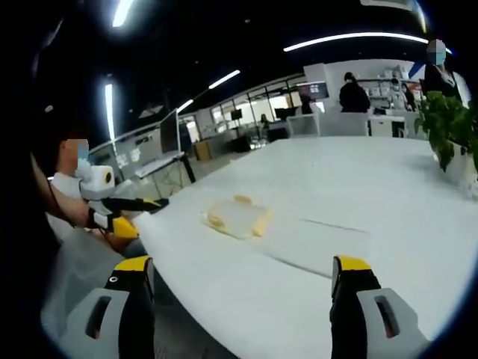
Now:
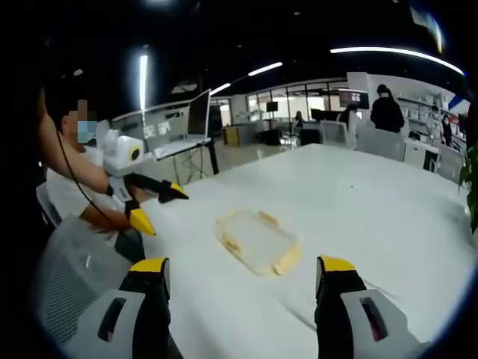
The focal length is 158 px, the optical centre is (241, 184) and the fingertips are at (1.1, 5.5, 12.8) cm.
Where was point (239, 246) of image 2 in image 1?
[222, 221]
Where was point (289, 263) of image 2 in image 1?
[266, 225]
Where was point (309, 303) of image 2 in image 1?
[290, 249]
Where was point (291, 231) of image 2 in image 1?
[264, 205]
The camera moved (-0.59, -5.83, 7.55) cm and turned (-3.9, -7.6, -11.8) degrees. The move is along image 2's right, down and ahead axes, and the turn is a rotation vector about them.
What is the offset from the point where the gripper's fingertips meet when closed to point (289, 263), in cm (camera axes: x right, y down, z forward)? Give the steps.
Same point in image 1: (266, 225)
Lens distortion: too large to triangulate
Depth ≈ 23.6 cm
Right of the camera ≈ 8.0 cm
Down from the camera ≈ 13.5 cm
From the fingertips = (right, down, depth) − fingertips = (8.0, 13.5, 23.6) − (1.1, 5.5, 12.8) = (6.9, 8.0, 10.8) cm
Between the fingers? no
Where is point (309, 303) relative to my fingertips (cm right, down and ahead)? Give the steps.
Same point in image 1: (290, 249)
Lens distortion: too large to triangulate
Depth ≈ 16.2 cm
Right of the camera ≈ 9.6 cm
Down from the camera ≈ 16.8 cm
From the fingertips = (right, down, depth) − fingertips = (9.6, 16.8, 16.2) − (1.1, 5.5, 12.8) = (8.5, 11.3, 3.4) cm
Between the fingers? no
